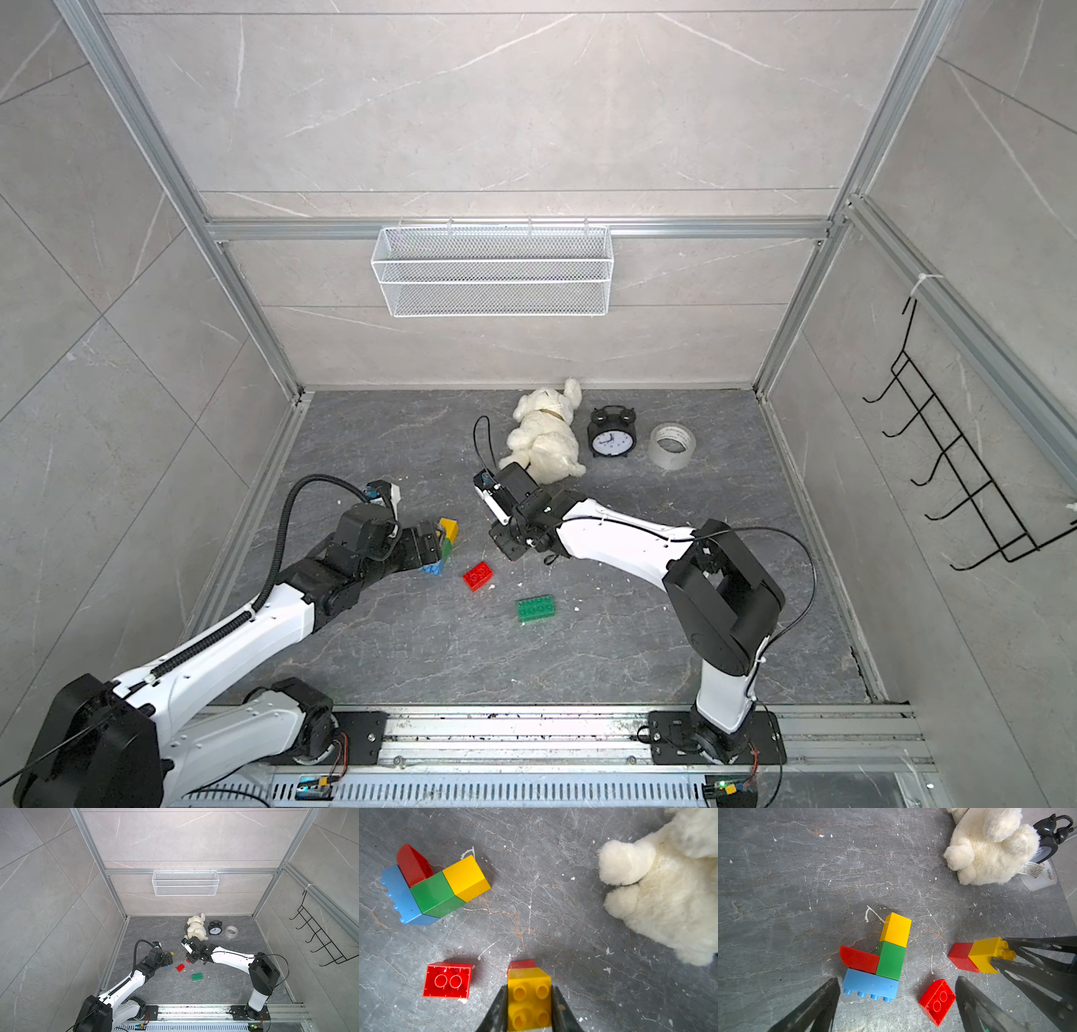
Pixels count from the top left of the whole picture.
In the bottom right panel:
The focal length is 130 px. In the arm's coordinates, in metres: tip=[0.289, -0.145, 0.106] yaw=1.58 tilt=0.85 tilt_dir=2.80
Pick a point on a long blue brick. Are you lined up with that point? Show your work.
Long blue brick: at (871, 984)
Spot straight below the gripper: (878, 976)
Error right in the image ~ -0.008 m
Error up in the image ~ -0.007 m
Image right, in the arm's axes = (cos(yaw), sin(yaw)) = (cos(1.58), sin(1.58)) = (-0.009, 1.000)
Image up, in the arm's axes = (-sin(yaw), cos(yaw)) = (-1.000, -0.009)
Move = error right * image right + error up * image up = -0.008 * (-0.009, 1.000) + (-0.007) * (-1.000, -0.009) = (0.007, -0.008) m
New position = tip + move = (0.289, -0.145) + (0.007, -0.008) = (0.296, -0.153) m
Distance to move = sqrt(0.007**2 + (-0.008)**2) = 0.011 m
Lined up (within 0.02 m)? 0.011 < 0.02, so yes
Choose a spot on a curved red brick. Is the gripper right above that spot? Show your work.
Curved red brick: at (857, 958)
Spot straight below the gripper: (878, 976)
Error right in the image ~ -0.025 m
Error up in the image ~ 0.019 m
Image right, in the arm's axes = (cos(yaw), sin(yaw)) = (cos(1.58), sin(1.58)) = (-0.009, 1.000)
Image up, in the arm's axes = (-sin(yaw), cos(yaw)) = (-1.000, -0.009)
Move = error right * image right + error up * image up = -0.025 * (-0.009, 1.000) + 0.019 * (-1.000, -0.009) = (-0.019, -0.025) m
New position = tip + move = (0.289, -0.145) + (-0.019, -0.025) = (0.270, -0.170) m
Distance to move = sqrt((-0.019)**2 + (-0.025)**2) = 0.031 m
Lined up (within 0.02 m)? 0.031 >= 0.02, so no
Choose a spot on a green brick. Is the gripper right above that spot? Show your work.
Green brick: at (890, 961)
Spot straight below the gripper: (878, 976)
Error right in the image ~ 0.014 m
Error up in the image ~ 0.016 m
Image right, in the arm's axes = (cos(yaw), sin(yaw)) = (cos(1.58), sin(1.58)) = (-0.009, 1.000)
Image up, in the arm's axes = (-sin(yaw), cos(yaw)) = (-1.000, -0.009)
Move = error right * image right + error up * image up = 0.014 * (-0.009, 1.000) + 0.016 * (-1.000, -0.009) = (-0.016, 0.014) m
New position = tip + move = (0.289, -0.145) + (-0.016, 0.014) = (0.273, -0.131) m
Distance to move = sqrt((-0.016)**2 + 0.014**2) = 0.021 m
Lined up (within 0.02 m)? 0.021 >= 0.02, so no
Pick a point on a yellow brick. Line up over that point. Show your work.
Yellow brick: at (896, 928)
Spot straight below the gripper: (878, 976)
Error right in the image ~ 0.023 m
Error up in the image ~ 0.055 m
Image right, in the arm's axes = (cos(yaw), sin(yaw)) = (cos(1.58), sin(1.58)) = (-0.009, 1.000)
Image up, in the arm's axes = (-sin(yaw), cos(yaw)) = (-1.000, -0.009)
Move = error right * image right + error up * image up = 0.023 * (-0.009, 1.000) + 0.055 * (-1.000, -0.009) = (-0.055, 0.023) m
New position = tip + move = (0.289, -0.145) + (-0.055, 0.023) = (0.234, -0.122) m
Distance to move = sqrt((-0.055)**2 + 0.023**2) = 0.060 m
Lined up before the move (within 0.02 m)? 0.060 >= 0.02, so no
